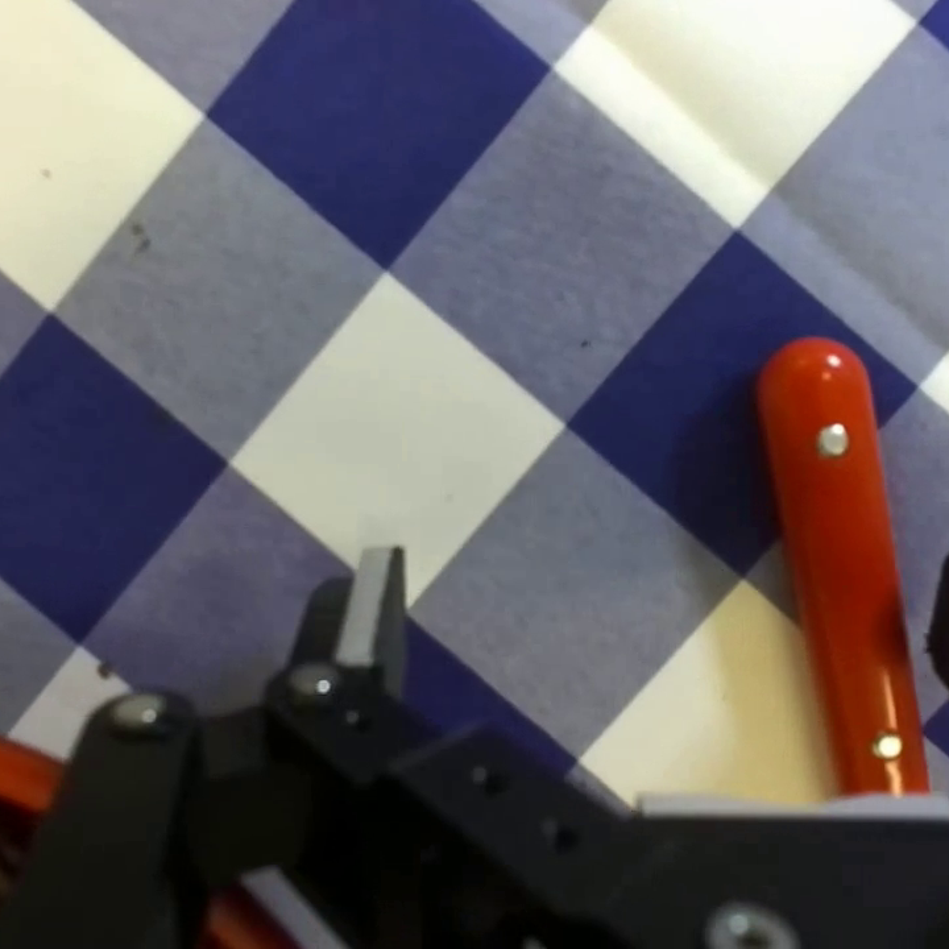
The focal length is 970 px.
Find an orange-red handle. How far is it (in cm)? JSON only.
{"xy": [815, 384], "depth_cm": 14.9}
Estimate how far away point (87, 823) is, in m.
0.088
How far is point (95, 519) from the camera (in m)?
0.170
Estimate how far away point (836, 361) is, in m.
0.150
